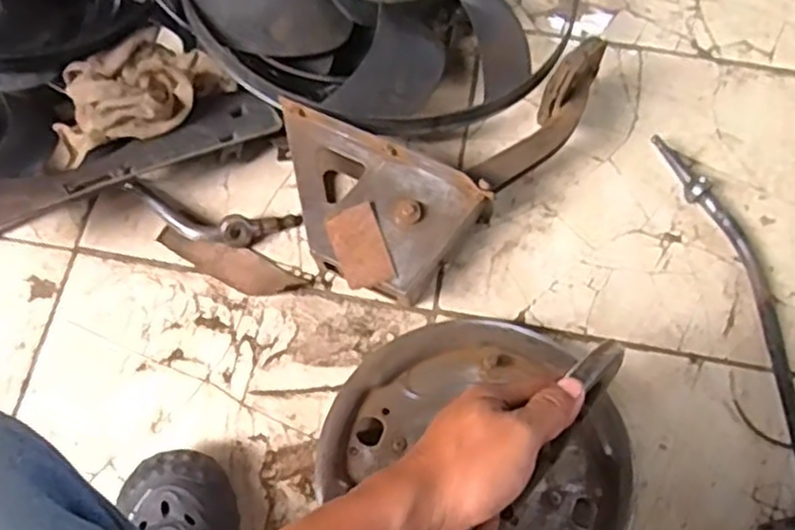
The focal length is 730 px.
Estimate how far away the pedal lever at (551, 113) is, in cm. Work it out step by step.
Endpoints: (607, 44), (483, 188)
Actual size ≈ 20.6 cm
Size in pixels = √((607 - 483)² + (188 - 44)²) = 190 px
Distance = focal length · actual size / size in pixels = 730 · 20.6 / 190 = 79.1 cm
